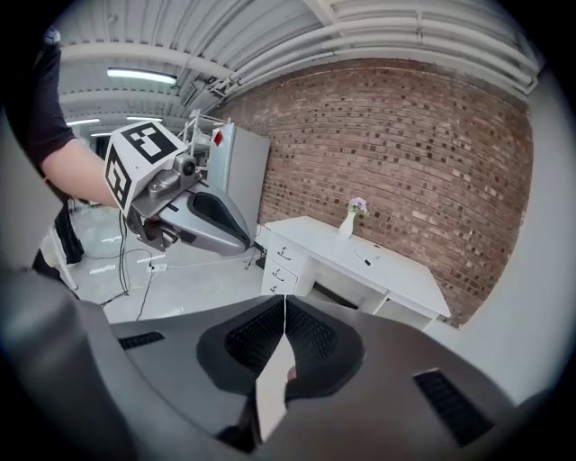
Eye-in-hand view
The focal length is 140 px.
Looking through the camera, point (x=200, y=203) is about 171 mm away.
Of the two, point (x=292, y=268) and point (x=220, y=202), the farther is point (x=292, y=268).
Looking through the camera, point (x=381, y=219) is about 1057 mm away.
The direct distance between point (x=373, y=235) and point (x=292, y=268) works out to 787 mm.
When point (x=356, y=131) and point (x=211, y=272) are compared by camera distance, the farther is point (x=211, y=272).
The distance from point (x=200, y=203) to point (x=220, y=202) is 29 mm.
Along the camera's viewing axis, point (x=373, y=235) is 1113 mm out.
